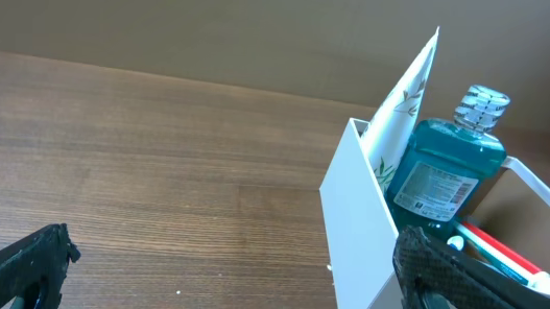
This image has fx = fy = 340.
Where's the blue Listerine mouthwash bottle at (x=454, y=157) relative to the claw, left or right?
From what I can see, right.
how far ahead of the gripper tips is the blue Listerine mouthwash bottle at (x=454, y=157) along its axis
Close to 7.6 in.
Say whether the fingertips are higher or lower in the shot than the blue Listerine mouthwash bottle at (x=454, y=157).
The fingertips are lower in the shot.
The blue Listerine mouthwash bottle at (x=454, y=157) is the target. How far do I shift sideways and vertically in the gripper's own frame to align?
Go 8.0 in to the right and 3.6 in down.
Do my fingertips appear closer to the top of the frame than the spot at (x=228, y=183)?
No.
